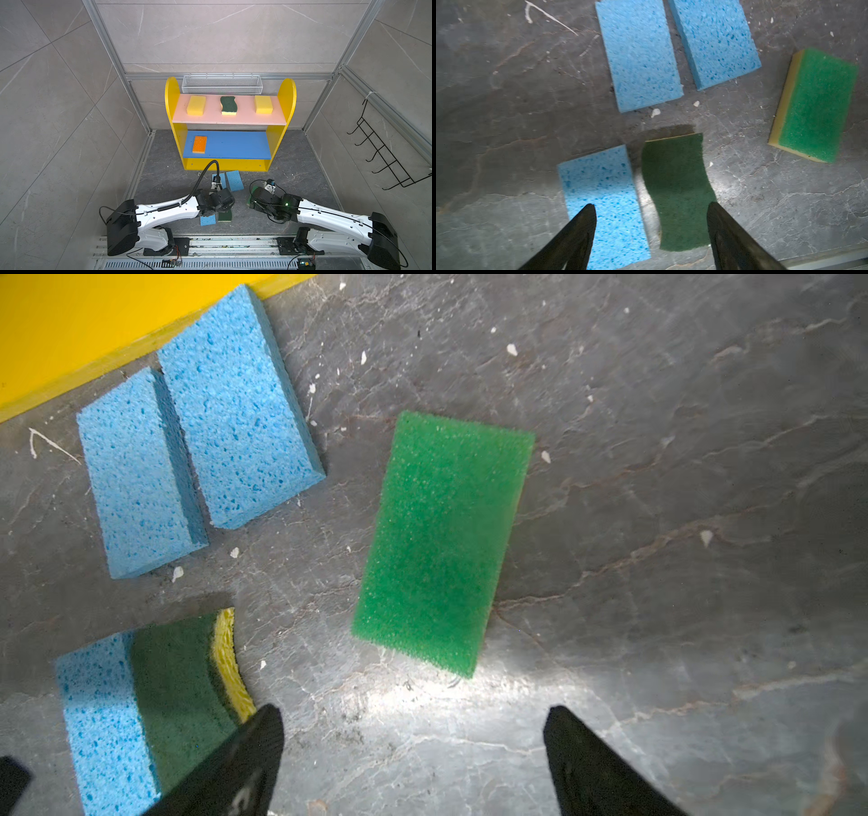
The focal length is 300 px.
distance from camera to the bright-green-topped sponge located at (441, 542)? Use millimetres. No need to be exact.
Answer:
The depth is 150 millimeters.
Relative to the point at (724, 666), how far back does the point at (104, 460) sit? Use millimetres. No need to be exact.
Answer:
76 millimeters, approximately.
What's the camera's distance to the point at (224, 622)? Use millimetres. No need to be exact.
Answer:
Somewhere near 198 millimeters.
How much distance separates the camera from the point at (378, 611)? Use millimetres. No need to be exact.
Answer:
158 millimeters or so.
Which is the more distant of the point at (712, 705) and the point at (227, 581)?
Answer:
The more distant is the point at (227, 581).
